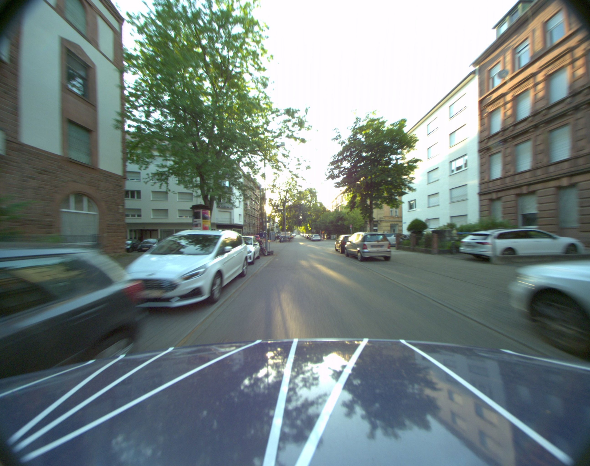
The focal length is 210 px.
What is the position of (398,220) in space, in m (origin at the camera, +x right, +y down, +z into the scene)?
(22.34, -3.13, 45.07)

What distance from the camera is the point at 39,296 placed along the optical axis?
1596 mm

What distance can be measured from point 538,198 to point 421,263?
386 inches

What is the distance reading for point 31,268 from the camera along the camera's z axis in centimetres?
172

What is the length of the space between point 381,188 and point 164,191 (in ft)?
102

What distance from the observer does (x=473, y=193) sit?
1802cm

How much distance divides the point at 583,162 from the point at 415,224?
865 centimetres

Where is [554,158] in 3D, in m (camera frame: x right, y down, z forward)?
(15.51, -4.61, 12.42)

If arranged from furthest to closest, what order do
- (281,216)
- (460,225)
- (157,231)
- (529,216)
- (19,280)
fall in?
(281,216) → (157,231) → (460,225) → (529,216) → (19,280)

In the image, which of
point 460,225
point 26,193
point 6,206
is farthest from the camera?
point 460,225

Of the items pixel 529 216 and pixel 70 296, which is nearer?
pixel 70 296

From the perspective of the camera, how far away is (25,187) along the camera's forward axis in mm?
8891

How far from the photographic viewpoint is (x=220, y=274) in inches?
197

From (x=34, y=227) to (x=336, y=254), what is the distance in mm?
16415

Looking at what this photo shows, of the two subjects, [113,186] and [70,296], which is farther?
[113,186]

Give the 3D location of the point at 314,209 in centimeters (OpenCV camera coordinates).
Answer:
(557, -786, 6340)

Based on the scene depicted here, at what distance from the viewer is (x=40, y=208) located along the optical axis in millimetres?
9378

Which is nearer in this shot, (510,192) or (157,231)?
(510,192)

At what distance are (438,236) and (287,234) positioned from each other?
108ft

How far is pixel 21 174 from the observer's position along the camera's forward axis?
8.76 meters

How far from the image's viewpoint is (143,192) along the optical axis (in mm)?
30836

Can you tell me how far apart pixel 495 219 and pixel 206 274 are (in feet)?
60.6

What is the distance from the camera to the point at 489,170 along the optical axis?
16557 mm
